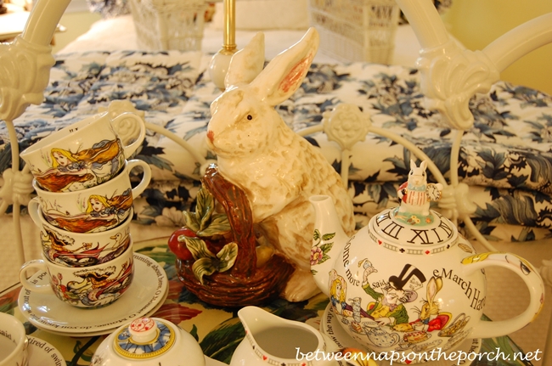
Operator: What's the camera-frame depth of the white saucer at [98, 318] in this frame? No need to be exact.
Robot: Maybe 93 centimetres.
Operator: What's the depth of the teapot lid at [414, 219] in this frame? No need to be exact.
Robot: Maybe 80 centimetres.
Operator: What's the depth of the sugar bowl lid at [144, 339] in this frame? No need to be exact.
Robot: Maybe 75 centimetres.
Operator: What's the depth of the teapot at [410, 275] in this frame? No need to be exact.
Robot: Maybe 78 centimetres.
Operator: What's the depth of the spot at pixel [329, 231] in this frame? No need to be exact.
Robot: Maybe 87 centimetres.
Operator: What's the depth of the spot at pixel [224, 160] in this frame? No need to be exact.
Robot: Maybe 92 centimetres.
